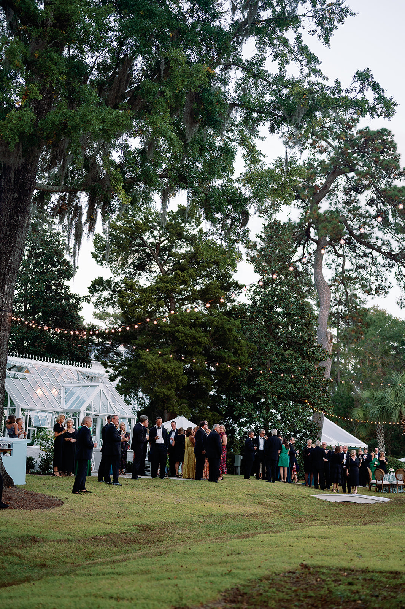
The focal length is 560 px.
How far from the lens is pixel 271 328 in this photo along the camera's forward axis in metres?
26.5

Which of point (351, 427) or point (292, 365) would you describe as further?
point (351, 427)

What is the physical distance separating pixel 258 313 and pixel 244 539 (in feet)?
62.5

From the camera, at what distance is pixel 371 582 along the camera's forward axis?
15.5 feet

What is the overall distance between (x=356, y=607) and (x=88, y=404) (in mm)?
16112

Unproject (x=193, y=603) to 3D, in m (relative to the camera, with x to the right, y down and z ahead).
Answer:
(-0.07, 2.24, 4.21)

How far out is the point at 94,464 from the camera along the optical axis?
18.0 metres

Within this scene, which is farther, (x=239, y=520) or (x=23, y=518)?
(x=239, y=520)

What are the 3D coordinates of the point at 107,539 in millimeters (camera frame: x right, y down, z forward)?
(-1268, 3139, 7520)

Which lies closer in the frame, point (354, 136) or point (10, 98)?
point (10, 98)

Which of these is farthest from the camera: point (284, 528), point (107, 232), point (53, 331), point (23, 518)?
point (53, 331)

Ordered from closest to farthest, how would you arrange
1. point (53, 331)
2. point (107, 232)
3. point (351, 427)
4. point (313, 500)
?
point (107, 232), point (313, 500), point (53, 331), point (351, 427)

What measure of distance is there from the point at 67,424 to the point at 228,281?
15913 millimetres

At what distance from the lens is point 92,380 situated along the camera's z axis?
78.5 feet

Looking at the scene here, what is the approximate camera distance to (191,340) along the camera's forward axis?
82.0 ft

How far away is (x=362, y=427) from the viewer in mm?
33875

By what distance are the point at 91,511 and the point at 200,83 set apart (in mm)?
8269

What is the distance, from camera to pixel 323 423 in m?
25.6

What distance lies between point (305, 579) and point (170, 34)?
1060cm

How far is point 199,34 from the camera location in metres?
12.2

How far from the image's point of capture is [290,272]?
88.9 ft

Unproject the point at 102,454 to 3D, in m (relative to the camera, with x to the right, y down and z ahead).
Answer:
(-2.28, 3.41, 12.79)

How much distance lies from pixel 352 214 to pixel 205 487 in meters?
17.6
